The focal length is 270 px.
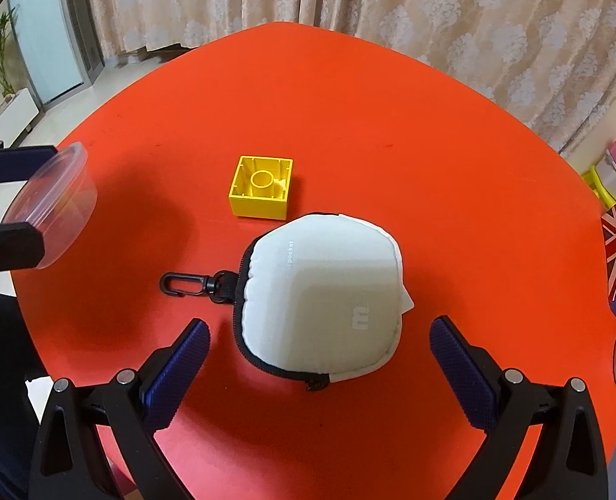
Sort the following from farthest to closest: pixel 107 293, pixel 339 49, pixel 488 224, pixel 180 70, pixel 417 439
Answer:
pixel 339 49
pixel 180 70
pixel 488 224
pixel 107 293
pixel 417 439

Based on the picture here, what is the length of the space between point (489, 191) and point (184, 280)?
0.240 metres

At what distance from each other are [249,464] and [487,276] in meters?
0.183

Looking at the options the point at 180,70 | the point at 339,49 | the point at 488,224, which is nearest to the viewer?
the point at 488,224

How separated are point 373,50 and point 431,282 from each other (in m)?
0.339

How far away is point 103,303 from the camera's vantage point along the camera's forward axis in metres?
0.125

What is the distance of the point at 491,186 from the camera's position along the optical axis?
191mm

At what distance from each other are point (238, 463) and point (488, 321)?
166 mm

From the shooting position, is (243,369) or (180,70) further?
(180,70)

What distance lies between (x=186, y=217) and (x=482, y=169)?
0.247 meters

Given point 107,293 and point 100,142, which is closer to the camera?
point 107,293

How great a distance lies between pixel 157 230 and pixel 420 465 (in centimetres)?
20.7

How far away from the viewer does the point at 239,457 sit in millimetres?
99

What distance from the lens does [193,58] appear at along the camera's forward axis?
0.258 metres

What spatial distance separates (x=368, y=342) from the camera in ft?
0.351

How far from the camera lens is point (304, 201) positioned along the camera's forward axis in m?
0.166

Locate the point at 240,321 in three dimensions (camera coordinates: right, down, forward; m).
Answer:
(-0.031, 0.033, 0.117)

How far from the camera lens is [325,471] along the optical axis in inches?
3.88

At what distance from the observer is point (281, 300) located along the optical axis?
4.66 inches

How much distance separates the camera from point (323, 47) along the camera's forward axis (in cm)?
28.3

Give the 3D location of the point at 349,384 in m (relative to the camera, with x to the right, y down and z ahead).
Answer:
(0.020, 0.067, 0.120)

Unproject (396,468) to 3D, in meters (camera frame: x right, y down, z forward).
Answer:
(0.045, 0.115, 0.099)

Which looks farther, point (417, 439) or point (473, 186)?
point (473, 186)
